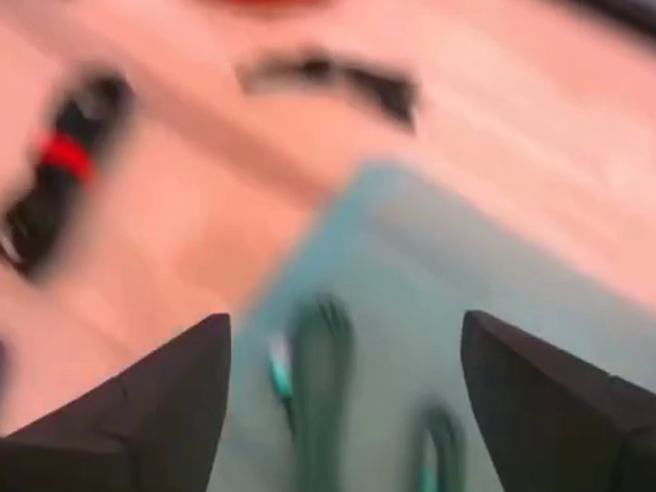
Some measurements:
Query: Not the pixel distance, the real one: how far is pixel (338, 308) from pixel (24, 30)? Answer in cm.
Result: 27.6 cm
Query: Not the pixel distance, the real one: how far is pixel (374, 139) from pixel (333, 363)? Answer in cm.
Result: 14.1 cm
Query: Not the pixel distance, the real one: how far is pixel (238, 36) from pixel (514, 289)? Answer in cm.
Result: 23.8 cm
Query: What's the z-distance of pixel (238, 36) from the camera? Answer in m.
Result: 0.339 m
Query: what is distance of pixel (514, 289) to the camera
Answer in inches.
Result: 10.9 in
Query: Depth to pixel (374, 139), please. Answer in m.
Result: 0.312 m
